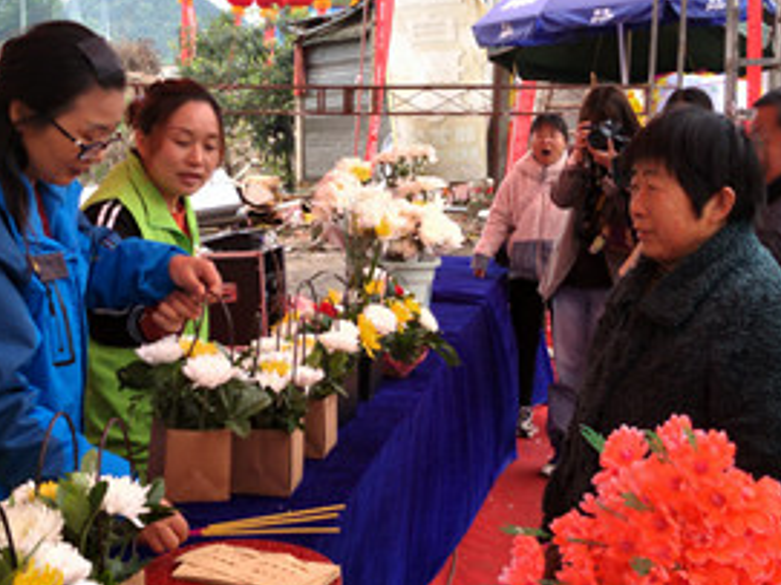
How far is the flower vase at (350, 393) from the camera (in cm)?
245.3
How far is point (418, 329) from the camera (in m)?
2.977
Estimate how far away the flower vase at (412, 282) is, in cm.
344.3
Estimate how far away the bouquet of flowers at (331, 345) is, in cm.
226.2
